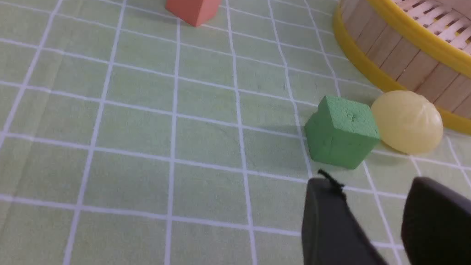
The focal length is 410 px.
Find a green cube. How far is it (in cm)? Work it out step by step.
Pixel: (342, 131)
Endpoints: (304, 124), (380, 141)
Span in pixels = √((380 − 304)² + (141 − 124)²) = 78 px
Physical span ≈ 5.2 cm
Depth = focal length × physical span ÷ span in pixels = 410 × 5.2 ÷ 78 = 27.3 cm
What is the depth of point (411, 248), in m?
0.109
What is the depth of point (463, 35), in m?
0.458
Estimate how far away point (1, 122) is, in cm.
22.7
